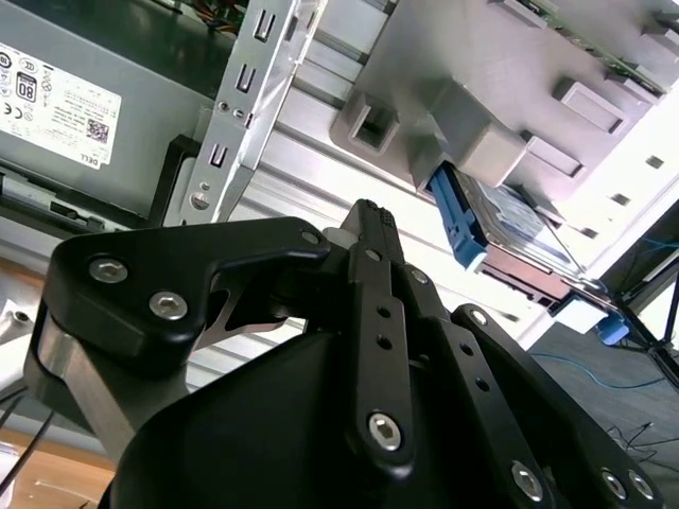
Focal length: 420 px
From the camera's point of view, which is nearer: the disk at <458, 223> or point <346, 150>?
the disk at <458, 223>

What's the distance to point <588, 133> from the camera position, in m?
0.342 m

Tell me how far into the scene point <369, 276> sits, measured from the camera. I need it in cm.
10.9 cm

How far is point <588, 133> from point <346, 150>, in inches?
7.9 in

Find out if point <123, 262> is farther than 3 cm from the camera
yes

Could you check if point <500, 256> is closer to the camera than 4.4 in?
no

